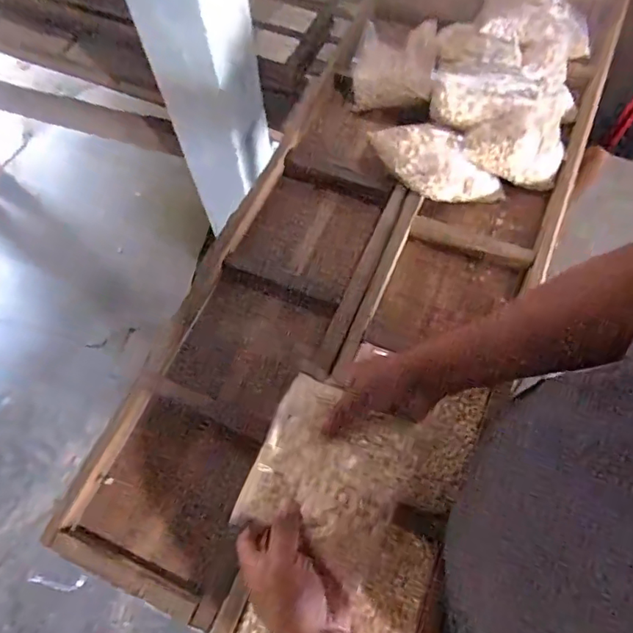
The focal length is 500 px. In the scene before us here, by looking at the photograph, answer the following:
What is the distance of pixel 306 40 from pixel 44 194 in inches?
49.12

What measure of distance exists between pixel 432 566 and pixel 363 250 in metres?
0.43

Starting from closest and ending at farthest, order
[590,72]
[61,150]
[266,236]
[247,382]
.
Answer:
[247,382]
[266,236]
[590,72]
[61,150]

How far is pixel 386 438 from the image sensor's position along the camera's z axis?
1.717ft

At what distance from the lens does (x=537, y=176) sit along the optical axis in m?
0.74

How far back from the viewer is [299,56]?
1060 mm

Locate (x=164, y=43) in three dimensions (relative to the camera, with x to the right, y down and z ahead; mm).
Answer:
(-260, -468, 859)

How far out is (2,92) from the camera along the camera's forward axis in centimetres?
129.2

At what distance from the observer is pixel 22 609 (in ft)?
4.38

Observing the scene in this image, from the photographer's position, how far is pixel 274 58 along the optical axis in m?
1.04

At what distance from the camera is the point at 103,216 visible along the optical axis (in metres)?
1.79

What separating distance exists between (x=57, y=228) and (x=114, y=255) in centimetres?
23.4

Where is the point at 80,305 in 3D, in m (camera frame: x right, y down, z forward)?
(-0.817, -0.037, 1.730)

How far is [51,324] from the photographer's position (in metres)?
1.67

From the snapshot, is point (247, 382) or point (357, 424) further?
point (247, 382)

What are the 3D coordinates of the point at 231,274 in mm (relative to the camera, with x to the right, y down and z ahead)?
(-122, -61, 720)

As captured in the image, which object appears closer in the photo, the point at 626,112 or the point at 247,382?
the point at 247,382

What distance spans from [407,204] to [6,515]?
4.548 ft

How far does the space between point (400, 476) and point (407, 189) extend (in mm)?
429

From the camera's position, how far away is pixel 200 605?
550 mm

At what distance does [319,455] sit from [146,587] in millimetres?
251

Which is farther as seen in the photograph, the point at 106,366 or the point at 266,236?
the point at 106,366

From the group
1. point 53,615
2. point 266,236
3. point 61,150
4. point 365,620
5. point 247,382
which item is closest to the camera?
point 365,620
